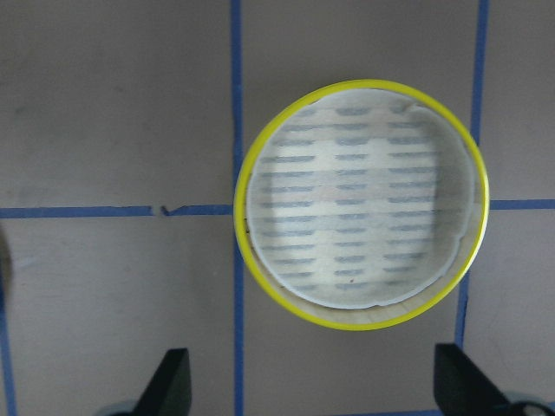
- point 516,243 depth estimate: 425 mm
- depth at point 95,63: 369 mm
- depth at point 129,330: 413 mm
- sensor-to-point 327,250 distance: 387 mm
- depth to point 82,153: 382 mm
- sensor-to-point 79,194 distance: 388 mm
- 3D distance between point 129,330 and point 79,194: 148 mm
